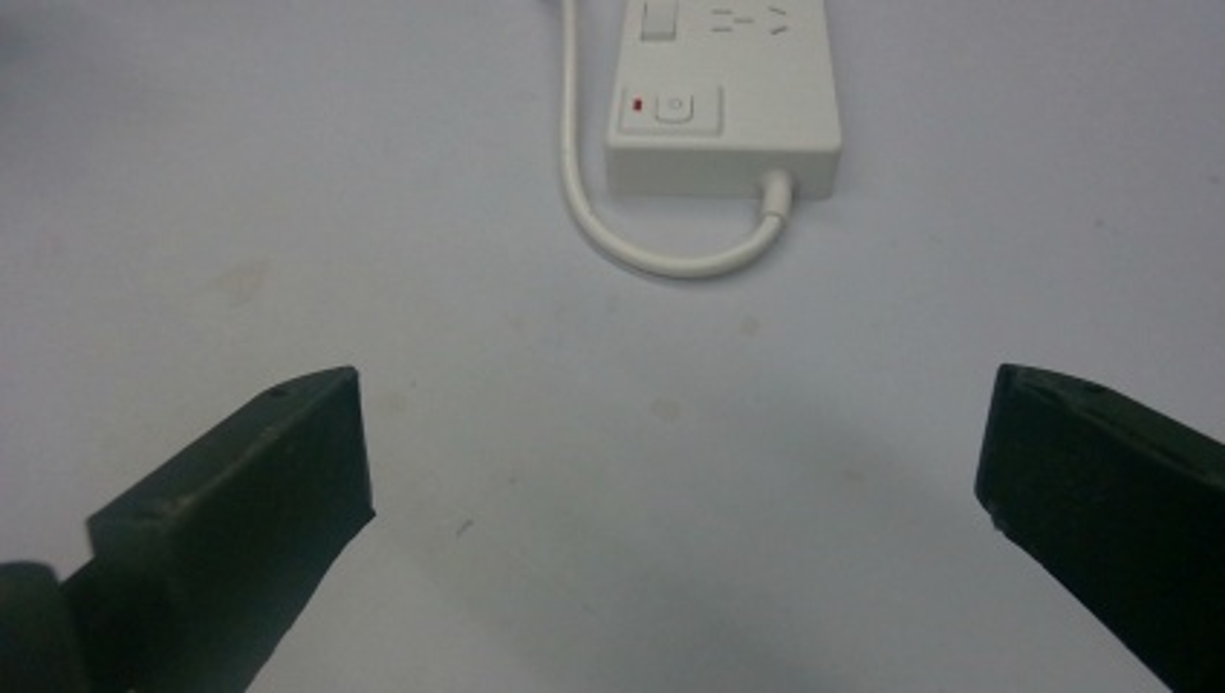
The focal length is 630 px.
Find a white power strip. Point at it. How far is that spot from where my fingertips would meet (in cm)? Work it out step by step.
Where the fingertips would meet: pixel (661, 382), depth ≈ 11.2 cm
White power strip: pixel (726, 105), depth ≈ 23.5 cm
Ahead = object depth − fingertip depth = 23.5 − 11.2 = 12.3 cm
Right of the fingertips ≈ 3.4 cm
Down from the fingertips ≈ -9.7 cm
Total distance = √(ahead² + right² + down²) = √(12.3² + 3.4² + (-9.7)²) = 16.0 cm
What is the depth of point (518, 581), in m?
0.17
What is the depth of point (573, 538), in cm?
18.0
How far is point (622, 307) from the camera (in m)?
0.22
